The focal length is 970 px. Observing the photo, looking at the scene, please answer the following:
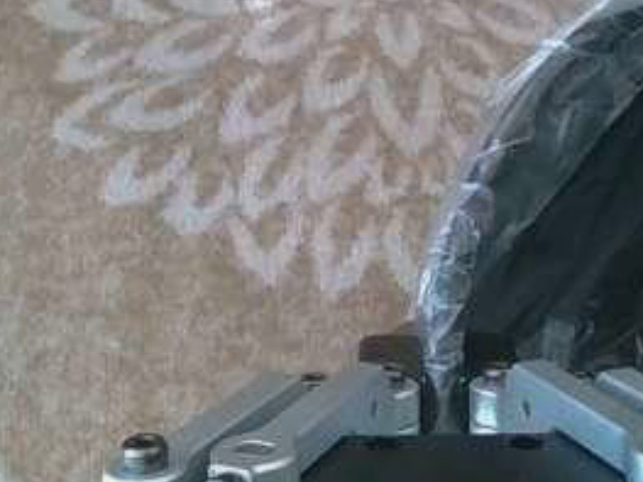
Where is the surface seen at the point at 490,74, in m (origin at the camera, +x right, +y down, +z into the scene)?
(0.105, -0.103, 0.584)

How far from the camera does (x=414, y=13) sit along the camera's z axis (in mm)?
603

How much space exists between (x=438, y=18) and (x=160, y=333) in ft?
0.856

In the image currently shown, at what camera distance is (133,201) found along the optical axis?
549 mm

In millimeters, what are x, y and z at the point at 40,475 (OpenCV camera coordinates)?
(-133, 110, 483)

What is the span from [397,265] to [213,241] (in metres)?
0.101

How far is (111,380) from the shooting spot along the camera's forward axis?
1.650 ft

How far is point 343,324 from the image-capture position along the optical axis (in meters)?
0.511

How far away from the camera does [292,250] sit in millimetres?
531

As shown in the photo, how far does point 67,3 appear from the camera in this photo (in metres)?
0.617

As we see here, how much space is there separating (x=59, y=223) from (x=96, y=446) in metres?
0.127

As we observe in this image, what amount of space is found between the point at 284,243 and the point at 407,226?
6.8 centimetres

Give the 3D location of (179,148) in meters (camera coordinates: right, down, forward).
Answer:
(-0.081, -0.055, 0.564)

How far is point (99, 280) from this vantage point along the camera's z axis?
528 millimetres

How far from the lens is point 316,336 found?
1.668ft

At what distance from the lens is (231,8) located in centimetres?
61.0

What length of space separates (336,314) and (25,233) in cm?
17.8
